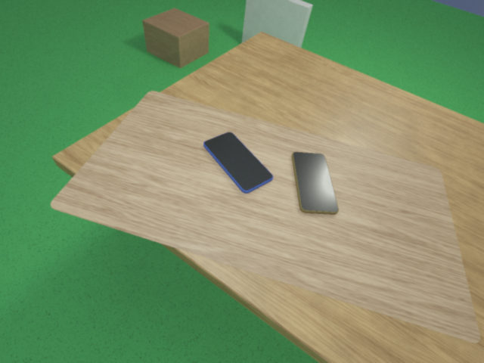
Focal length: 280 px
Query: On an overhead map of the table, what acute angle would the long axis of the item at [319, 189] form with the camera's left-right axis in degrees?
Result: 90°
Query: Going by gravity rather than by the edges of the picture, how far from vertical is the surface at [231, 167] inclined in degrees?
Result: 89°
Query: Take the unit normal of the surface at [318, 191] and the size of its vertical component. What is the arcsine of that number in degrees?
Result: 90°
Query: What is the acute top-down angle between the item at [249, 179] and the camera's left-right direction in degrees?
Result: 54°
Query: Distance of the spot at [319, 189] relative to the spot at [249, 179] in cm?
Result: 13.2 cm
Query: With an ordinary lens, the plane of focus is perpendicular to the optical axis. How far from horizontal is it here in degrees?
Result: 39°
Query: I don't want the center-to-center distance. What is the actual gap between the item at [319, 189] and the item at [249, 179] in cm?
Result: 4.3 cm
